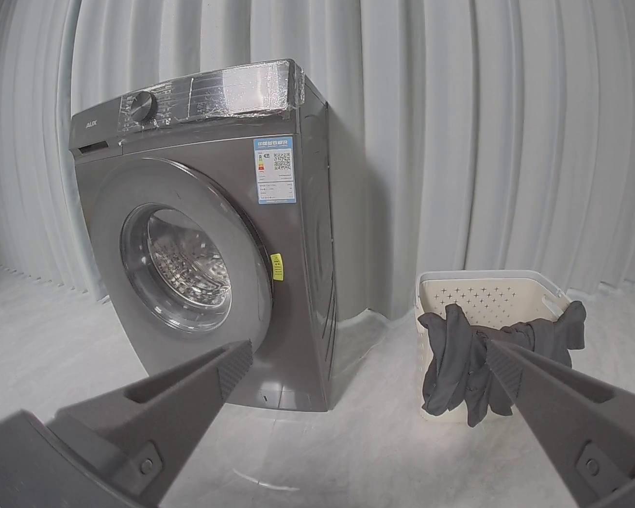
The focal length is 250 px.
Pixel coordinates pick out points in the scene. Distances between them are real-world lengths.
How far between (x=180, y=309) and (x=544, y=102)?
1.324m

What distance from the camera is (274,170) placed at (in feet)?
1.333

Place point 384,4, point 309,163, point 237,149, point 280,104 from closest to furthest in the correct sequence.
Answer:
point 280,104 → point 237,149 → point 309,163 → point 384,4

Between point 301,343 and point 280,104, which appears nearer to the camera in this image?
point 280,104

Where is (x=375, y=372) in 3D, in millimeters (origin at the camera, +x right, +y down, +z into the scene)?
(179, 394, 789)

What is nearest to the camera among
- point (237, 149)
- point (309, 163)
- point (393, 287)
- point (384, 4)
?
point (237, 149)

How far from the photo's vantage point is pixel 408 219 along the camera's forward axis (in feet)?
2.748

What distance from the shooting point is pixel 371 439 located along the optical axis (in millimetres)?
581

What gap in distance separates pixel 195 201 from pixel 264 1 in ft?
2.731

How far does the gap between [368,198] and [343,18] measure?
2.044 ft

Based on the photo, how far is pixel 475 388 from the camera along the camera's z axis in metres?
0.439

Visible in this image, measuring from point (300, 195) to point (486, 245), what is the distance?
0.775 metres

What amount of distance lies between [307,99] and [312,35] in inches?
19.51

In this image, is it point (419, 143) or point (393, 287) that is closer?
point (419, 143)

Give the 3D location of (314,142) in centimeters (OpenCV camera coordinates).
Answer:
(-1.2, -24.8, 53.1)

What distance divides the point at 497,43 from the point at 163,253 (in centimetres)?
120.3

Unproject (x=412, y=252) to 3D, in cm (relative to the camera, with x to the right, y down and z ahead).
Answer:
(35.8, -0.1, 91.8)

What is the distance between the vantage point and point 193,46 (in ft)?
2.416

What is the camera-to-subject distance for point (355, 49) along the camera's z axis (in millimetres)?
646

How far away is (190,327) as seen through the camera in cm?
57.8

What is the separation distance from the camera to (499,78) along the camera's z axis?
22.40 inches

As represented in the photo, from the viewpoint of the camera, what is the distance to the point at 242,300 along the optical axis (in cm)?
48.4
